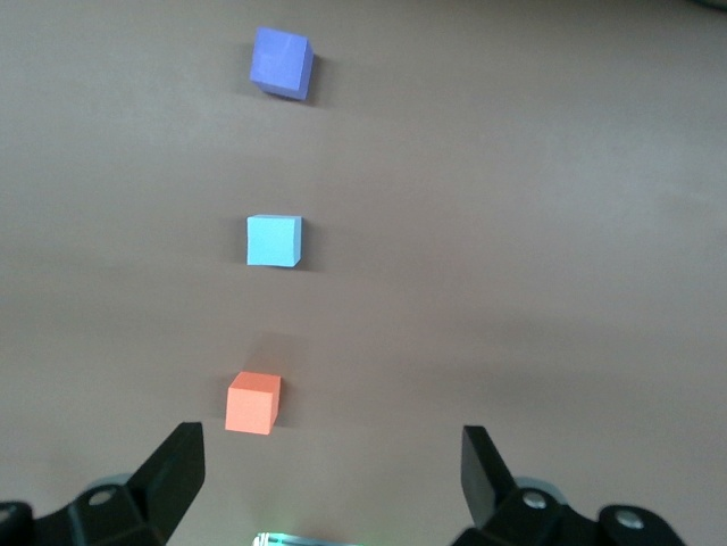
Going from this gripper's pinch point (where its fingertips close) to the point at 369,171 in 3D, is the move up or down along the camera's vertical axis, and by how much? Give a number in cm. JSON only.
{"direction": "up", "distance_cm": 20.0}

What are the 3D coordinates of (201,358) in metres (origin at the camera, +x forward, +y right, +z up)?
(0.643, -0.242, -0.123)

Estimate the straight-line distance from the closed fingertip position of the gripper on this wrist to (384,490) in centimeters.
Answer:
59.0

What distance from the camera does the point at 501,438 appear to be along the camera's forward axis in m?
0.67

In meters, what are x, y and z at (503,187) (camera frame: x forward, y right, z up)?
(0.598, 0.187, 0.119)

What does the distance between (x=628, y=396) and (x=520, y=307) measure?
0.22 m

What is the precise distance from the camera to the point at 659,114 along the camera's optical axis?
58.1cm

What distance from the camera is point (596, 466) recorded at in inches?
26.57

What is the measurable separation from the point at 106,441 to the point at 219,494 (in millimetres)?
191

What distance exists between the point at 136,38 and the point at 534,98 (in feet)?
1.72

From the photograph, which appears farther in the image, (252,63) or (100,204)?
(100,204)

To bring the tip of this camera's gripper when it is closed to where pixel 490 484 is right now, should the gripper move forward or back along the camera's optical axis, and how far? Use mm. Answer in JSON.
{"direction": "back", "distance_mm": 48}

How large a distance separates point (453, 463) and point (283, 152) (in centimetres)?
52.3

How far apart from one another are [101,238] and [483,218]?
0.53 m

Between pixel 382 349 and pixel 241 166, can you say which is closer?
pixel 241 166

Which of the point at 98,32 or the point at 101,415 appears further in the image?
the point at 101,415

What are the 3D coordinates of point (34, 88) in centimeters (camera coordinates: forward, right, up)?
(57.4, -43.7, 24.5)

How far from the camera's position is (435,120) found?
0.58 metres

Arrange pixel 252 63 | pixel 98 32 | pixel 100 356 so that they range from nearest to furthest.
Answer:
pixel 252 63 < pixel 98 32 < pixel 100 356

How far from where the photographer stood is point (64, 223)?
606mm

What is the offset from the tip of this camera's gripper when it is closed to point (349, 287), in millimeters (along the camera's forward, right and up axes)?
(460, -13, 42)

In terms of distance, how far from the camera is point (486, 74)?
22.52 inches

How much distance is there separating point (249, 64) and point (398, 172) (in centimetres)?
23.9

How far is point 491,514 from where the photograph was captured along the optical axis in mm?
114

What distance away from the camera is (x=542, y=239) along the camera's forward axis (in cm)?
61.1

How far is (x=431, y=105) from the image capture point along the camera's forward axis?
57.9cm

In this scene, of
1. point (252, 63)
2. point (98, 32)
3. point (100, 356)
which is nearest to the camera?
point (252, 63)
